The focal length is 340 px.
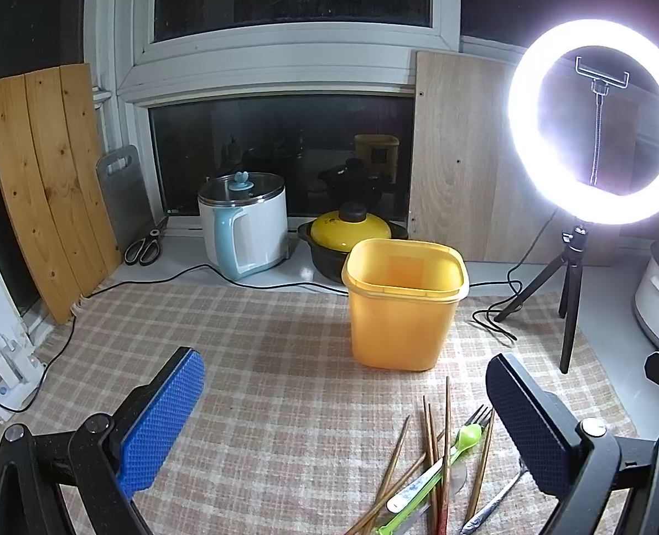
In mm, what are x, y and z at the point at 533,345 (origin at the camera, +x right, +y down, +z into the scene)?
(316, 125, 455)

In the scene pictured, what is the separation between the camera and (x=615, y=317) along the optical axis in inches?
19.18

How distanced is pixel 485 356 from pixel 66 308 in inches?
28.24

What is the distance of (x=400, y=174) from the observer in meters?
0.724

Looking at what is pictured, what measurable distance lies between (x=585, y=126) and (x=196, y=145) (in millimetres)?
869

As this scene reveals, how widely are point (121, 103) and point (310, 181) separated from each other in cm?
48.8

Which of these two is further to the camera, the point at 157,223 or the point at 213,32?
the point at 157,223

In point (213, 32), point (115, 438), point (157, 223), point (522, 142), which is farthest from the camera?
point (157, 223)

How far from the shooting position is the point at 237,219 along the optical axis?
0.556 metres

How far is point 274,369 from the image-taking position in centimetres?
43.9

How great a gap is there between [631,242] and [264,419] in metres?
1.040

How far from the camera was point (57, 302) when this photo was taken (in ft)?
1.540

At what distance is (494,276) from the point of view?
2.064 feet

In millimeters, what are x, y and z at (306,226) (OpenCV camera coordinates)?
(-42, -76, 627)

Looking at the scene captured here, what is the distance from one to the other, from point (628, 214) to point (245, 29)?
70.6 centimetres

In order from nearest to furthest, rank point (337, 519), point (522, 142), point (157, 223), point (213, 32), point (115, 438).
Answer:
point (115, 438) → point (337, 519) → point (522, 142) → point (213, 32) → point (157, 223)

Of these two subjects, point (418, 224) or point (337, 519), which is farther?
point (418, 224)

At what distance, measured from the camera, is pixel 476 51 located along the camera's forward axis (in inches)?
21.40

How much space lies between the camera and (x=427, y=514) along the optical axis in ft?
0.861

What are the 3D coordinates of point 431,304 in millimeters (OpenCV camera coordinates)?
(110, 40, 357)

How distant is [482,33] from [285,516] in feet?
2.764

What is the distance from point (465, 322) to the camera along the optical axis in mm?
512

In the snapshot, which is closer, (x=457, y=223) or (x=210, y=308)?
(x=210, y=308)
